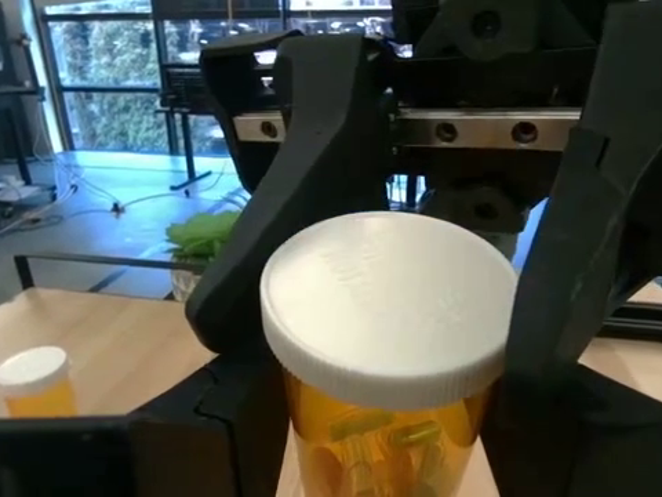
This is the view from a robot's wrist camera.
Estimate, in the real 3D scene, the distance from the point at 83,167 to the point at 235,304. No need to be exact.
Around 490 cm

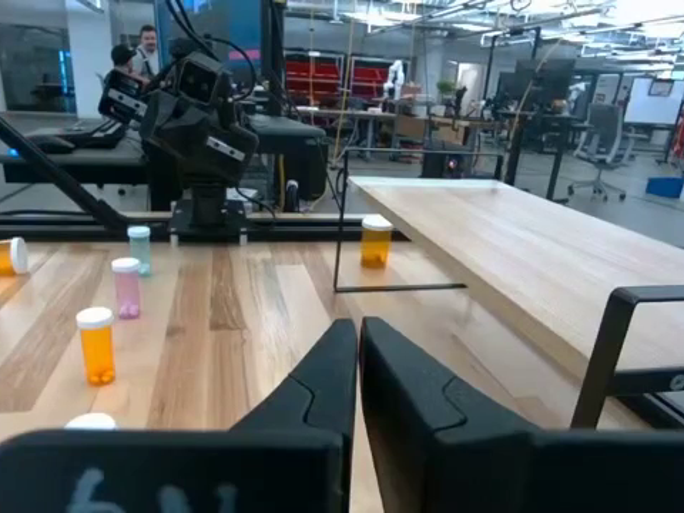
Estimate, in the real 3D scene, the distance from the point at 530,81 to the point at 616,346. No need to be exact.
Around 405 cm

